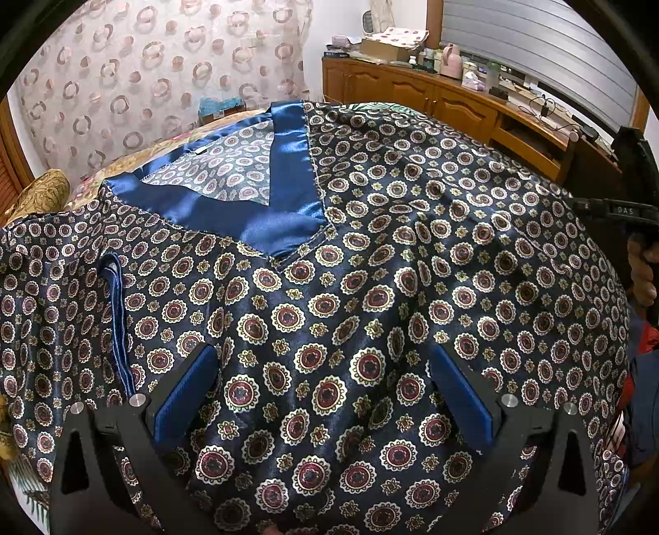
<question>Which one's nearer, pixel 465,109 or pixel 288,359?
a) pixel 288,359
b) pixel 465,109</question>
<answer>a</answer>
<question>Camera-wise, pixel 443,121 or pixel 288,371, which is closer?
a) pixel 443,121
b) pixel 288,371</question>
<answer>b</answer>
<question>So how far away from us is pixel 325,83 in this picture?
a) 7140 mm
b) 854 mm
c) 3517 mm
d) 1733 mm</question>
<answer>d</answer>
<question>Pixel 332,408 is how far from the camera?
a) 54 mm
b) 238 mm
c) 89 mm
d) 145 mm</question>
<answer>c</answer>
